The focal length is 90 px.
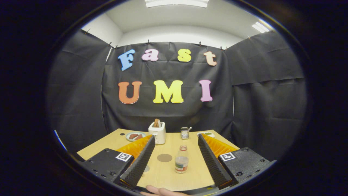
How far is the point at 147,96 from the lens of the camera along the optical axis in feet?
3.288

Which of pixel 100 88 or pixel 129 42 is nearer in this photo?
pixel 100 88

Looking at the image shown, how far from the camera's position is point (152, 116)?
980mm

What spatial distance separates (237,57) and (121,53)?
176.7 centimetres

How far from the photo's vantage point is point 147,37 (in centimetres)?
106.6

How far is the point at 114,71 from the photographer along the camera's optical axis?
0.985m

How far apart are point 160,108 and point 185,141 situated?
505 millimetres

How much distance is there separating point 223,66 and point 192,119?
996 mm

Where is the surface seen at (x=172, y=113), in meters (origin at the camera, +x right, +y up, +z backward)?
(-0.045, -0.149, -1.002)

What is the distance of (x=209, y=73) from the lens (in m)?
1.076

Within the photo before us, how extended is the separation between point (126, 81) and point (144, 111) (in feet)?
1.698

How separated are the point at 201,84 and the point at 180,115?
1.643 feet

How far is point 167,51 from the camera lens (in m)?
1.057

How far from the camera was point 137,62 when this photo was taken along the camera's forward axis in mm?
1021

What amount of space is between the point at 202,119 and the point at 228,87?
629mm

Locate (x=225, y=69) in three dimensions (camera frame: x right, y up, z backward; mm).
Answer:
(729, 534, -1098)

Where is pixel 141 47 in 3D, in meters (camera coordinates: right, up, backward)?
(-0.528, 0.948, -1.038)

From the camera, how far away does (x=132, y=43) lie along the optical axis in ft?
3.423

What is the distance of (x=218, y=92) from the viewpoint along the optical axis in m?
1.078
